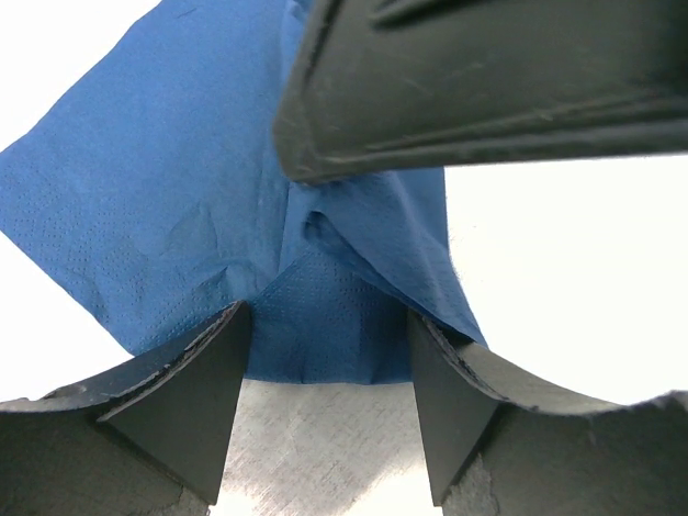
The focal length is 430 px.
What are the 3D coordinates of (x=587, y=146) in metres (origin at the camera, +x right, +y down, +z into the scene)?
(0.028, -0.013, 0.049)

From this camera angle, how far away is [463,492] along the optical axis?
8.0 cm

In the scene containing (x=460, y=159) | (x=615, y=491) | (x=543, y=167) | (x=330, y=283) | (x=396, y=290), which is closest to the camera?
(x=615, y=491)

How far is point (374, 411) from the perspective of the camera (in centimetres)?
15.3

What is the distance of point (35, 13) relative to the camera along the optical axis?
0.159 metres

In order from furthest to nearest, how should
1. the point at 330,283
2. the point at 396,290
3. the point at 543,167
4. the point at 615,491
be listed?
the point at 543,167, the point at 330,283, the point at 396,290, the point at 615,491

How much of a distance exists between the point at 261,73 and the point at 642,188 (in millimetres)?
154

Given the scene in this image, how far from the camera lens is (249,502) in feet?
0.481

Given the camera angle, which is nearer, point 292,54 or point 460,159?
point 460,159

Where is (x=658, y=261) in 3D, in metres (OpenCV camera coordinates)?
(0.122, 0.002, 0.166)

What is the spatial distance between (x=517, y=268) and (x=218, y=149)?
0.119m

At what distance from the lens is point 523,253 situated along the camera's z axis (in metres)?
0.162

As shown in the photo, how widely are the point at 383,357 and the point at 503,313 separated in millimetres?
49

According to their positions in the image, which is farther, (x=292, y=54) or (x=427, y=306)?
(x=292, y=54)

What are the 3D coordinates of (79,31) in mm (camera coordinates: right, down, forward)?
(-99, -84, 160)

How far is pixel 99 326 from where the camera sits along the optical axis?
14.9 centimetres

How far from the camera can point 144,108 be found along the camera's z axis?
0.157 m

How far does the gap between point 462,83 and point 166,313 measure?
0.416ft

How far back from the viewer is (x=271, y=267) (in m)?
0.153

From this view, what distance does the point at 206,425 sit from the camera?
0.102m

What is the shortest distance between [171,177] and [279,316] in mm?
64

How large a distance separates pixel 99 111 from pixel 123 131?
1.2 centimetres

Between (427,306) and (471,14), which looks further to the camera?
(427,306)
